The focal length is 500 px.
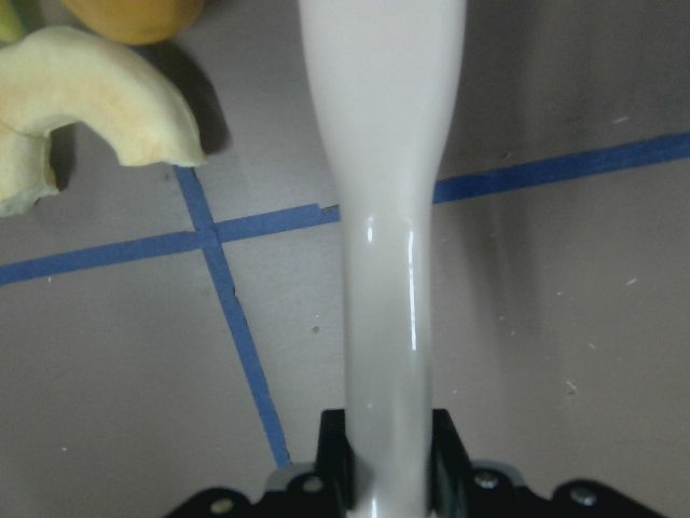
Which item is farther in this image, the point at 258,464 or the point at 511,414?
the point at 258,464

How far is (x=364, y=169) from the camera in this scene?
0.367ft

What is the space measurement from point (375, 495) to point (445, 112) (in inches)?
3.71

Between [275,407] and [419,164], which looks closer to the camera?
[419,164]

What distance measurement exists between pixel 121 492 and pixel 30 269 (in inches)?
5.84

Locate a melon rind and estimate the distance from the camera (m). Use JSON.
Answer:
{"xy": [76, 98], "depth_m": 0.187}

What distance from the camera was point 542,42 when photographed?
184 millimetres

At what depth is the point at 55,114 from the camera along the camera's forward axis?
0.635 feet

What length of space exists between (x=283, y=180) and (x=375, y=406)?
0.12 metres

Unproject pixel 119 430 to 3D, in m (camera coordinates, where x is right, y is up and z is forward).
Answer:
(-0.129, -0.096, 0.283)

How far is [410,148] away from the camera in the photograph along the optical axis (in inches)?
4.36

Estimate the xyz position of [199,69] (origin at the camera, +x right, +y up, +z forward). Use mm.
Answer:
(-60, 78, 203)

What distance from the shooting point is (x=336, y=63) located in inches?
4.20

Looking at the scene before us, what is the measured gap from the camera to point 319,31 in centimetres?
10.7

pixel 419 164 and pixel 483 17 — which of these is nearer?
pixel 419 164

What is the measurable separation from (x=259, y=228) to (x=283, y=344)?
0.06 m

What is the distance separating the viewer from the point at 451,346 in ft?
0.78

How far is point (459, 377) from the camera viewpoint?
243 millimetres
